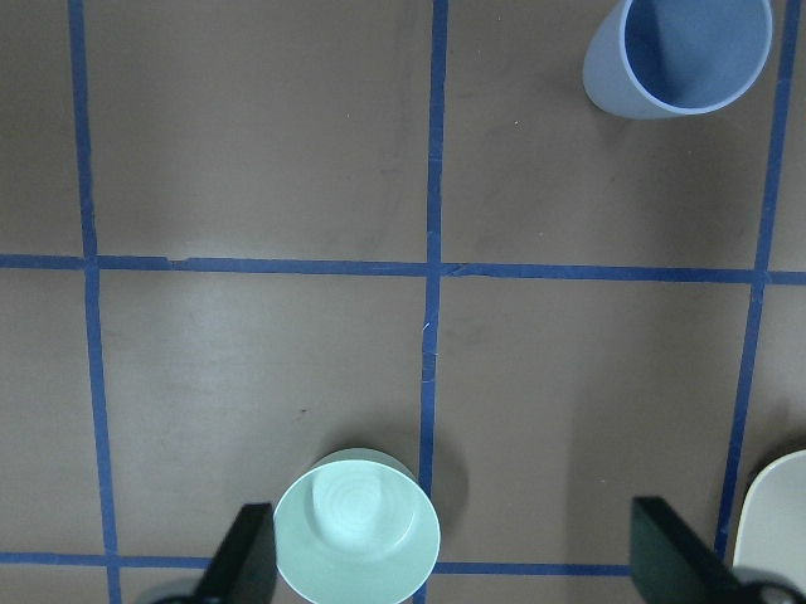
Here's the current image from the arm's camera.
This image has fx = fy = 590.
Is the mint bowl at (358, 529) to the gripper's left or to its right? Left
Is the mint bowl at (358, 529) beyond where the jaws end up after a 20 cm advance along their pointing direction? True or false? True
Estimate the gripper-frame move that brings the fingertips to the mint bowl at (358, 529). 5.0 cm left; 15.3 cm down; 28.3 cm forward
